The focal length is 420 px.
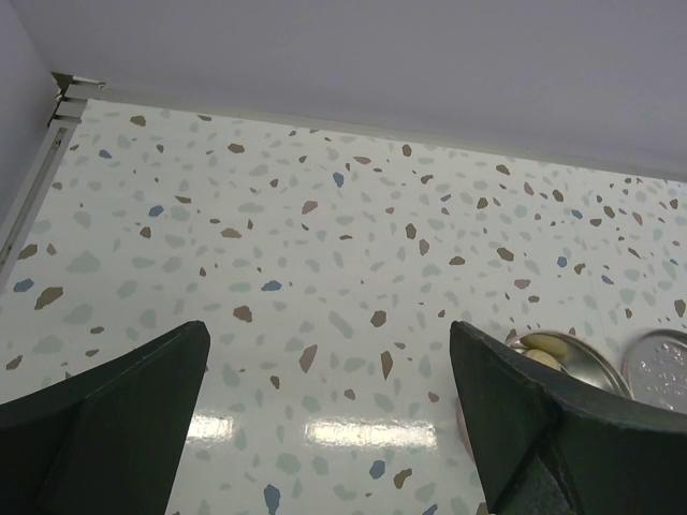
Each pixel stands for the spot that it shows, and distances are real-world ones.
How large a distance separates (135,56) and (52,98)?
117mm

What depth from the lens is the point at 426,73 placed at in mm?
478

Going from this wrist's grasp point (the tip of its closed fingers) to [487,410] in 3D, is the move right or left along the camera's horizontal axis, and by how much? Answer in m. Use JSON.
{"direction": "right", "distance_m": 0.044}

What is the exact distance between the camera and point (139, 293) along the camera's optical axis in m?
0.39

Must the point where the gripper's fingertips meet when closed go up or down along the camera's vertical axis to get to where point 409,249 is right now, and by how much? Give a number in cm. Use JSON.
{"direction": "up", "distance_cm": 3.7}

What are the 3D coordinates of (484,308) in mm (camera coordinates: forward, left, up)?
(440, -141, -50)

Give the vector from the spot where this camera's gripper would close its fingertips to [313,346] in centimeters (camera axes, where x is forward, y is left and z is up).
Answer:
(24.3, 2.6, -5.5)

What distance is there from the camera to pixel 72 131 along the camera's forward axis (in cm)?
46.6

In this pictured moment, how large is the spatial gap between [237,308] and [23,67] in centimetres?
35.7

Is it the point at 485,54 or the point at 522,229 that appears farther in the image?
the point at 522,229

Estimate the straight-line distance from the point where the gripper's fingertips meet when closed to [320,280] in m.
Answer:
0.28

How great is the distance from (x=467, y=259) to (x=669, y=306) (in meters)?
0.25

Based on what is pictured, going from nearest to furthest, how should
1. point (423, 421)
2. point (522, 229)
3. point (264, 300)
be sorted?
point (423, 421)
point (264, 300)
point (522, 229)

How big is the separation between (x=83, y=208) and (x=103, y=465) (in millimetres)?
409

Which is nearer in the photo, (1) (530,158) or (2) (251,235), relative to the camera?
(2) (251,235)

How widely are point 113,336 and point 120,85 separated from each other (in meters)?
0.32

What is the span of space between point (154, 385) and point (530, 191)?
52.1cm

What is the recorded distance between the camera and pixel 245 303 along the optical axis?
1.310ft

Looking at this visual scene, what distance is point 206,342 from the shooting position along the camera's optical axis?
149 mm

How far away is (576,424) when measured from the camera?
0.07 metres

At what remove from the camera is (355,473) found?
0.35 meters

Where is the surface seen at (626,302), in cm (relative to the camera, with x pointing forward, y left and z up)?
(47.5, -31.6, -4.7)

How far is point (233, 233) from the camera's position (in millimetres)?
431

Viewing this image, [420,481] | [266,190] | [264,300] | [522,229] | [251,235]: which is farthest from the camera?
[522,229]

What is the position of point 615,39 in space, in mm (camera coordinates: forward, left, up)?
(433, -278, 232)

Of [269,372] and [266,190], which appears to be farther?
[266,190]

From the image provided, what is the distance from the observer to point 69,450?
0.240 ft
